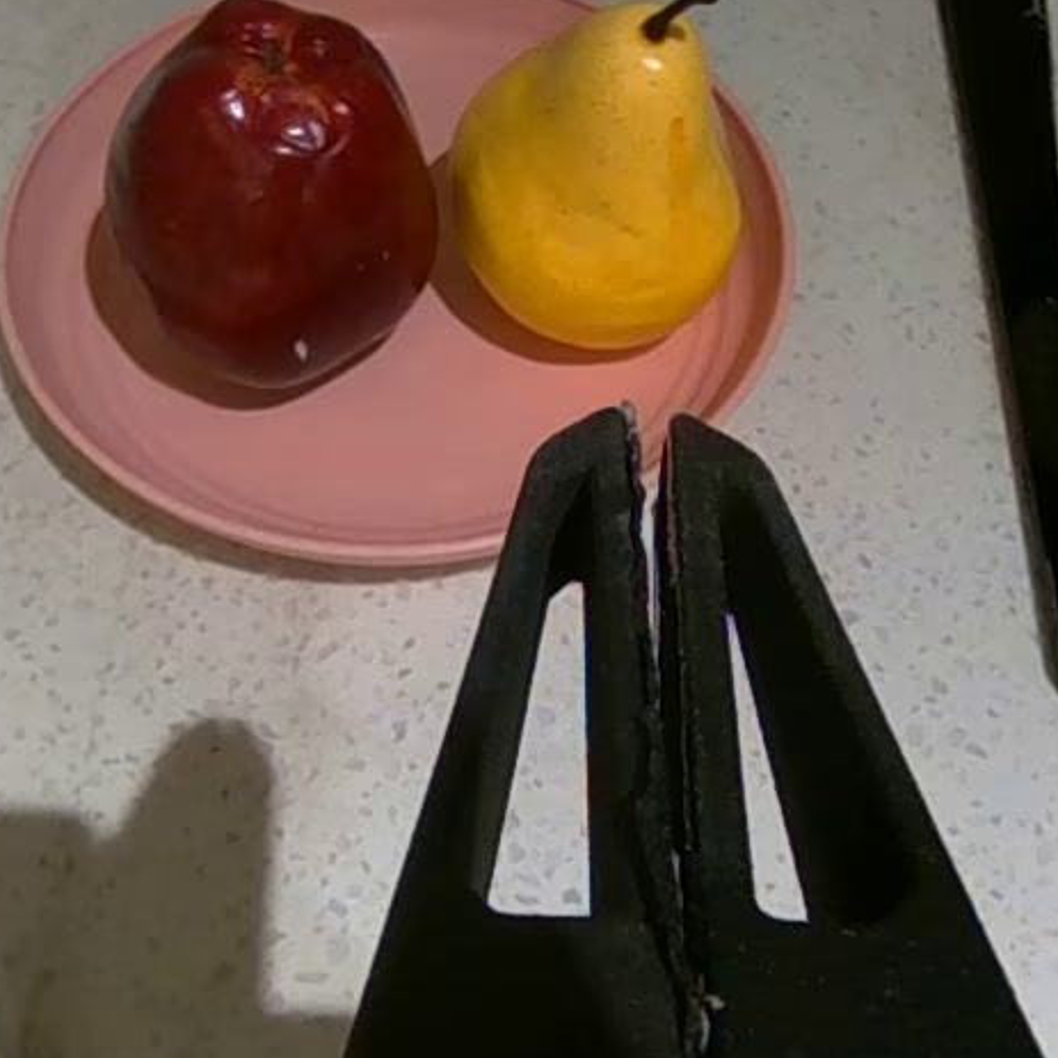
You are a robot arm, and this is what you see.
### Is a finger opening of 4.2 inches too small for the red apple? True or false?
false

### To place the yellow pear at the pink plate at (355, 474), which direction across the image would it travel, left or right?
left

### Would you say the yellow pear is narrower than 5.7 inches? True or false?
true

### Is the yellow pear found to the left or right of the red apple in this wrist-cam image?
right

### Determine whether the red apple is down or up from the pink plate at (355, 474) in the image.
up

